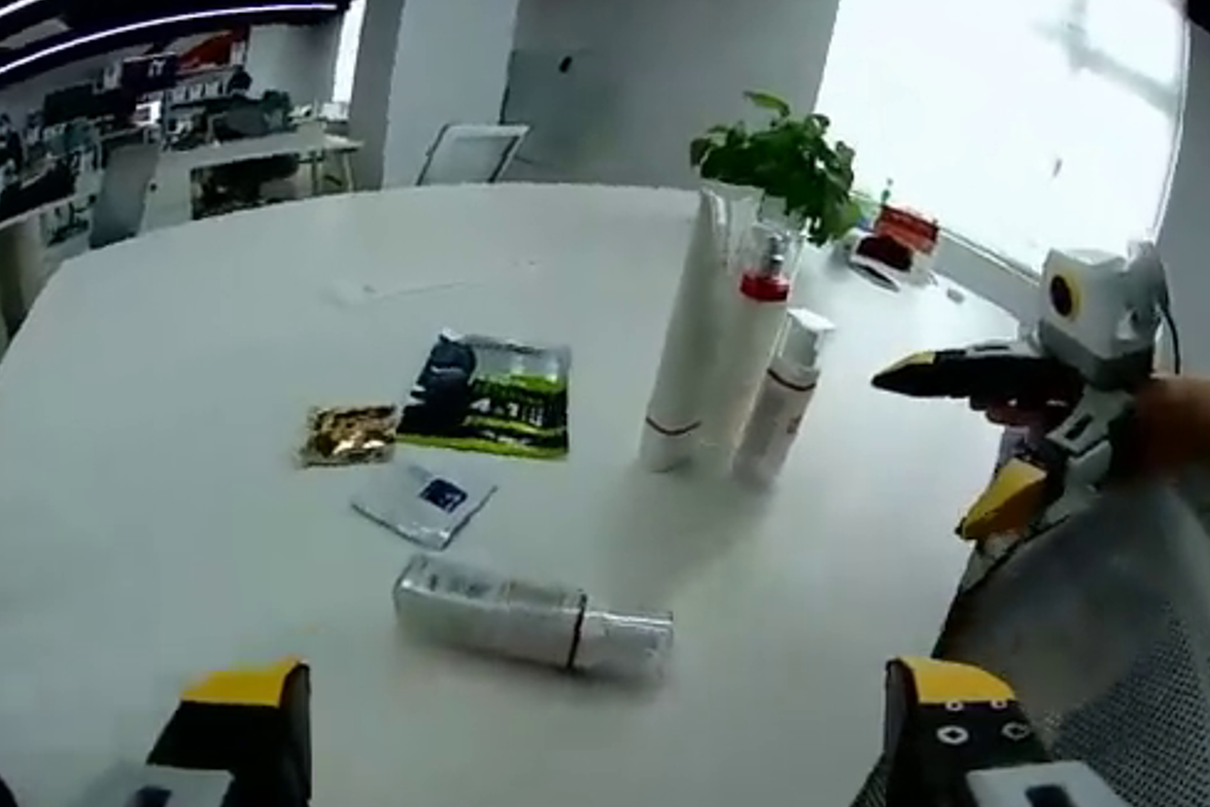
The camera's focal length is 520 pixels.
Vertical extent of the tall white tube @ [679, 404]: 17.7cm
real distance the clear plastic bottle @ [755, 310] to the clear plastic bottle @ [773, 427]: 7.6cm
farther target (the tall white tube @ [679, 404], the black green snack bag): the black green snack bag
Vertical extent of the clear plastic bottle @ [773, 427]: 12.3cm
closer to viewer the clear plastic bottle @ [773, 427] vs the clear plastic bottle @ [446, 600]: the clear plastic bottle @ [446, 600]
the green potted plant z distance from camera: 89.3cm
